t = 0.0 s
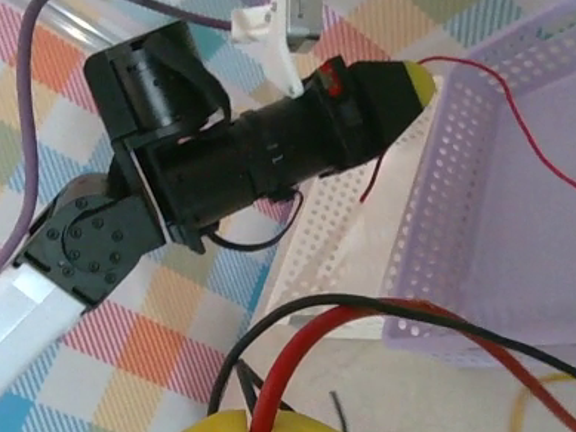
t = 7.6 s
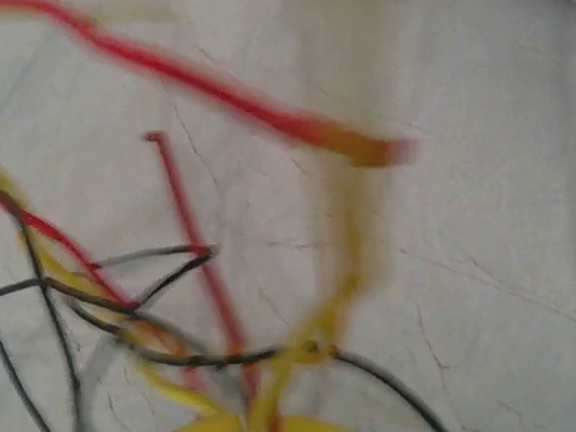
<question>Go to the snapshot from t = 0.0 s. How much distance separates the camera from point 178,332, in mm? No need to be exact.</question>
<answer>It's 929 mm away.</answer>
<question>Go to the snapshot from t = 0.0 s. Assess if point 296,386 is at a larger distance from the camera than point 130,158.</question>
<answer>Yep</answer>
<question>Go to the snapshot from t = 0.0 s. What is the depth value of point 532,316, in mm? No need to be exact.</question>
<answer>It's 498 mm away.</answer>
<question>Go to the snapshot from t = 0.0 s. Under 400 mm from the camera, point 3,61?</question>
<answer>Nope</answer>
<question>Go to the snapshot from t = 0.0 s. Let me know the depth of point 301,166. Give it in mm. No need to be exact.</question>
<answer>It's about 372 mm away.</answer>
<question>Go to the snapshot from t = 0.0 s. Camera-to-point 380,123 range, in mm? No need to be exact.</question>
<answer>Around 376 mm.</answer>
